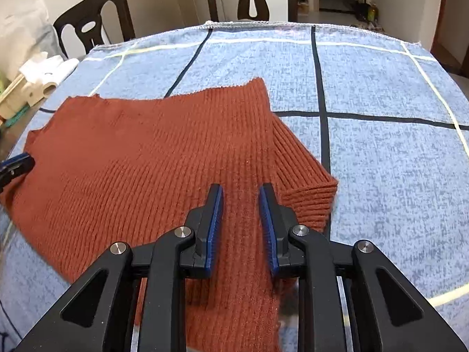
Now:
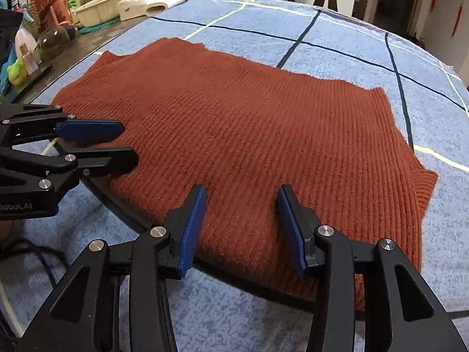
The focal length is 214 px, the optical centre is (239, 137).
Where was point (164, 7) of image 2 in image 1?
[55, 86]
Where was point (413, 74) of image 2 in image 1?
[358, 98]
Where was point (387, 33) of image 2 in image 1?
[314, 26]
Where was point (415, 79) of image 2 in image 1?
[363, 110]
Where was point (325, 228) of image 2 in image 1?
on the gripper
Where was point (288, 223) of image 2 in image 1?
on the gripper
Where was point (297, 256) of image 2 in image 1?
on the gripper
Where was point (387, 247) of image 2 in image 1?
on the gripper
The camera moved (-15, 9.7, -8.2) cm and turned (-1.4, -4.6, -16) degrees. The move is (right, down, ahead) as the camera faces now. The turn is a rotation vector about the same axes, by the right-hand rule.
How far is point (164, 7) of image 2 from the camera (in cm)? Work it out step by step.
In image 1: (55, 86)
Lens distortion: too large to triangulate
Depth: about 45.0 cm
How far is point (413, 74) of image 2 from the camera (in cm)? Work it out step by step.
In image 1: (358, 98)
Lens distortion: too large to triangulate
Depth: about 25.4 cm
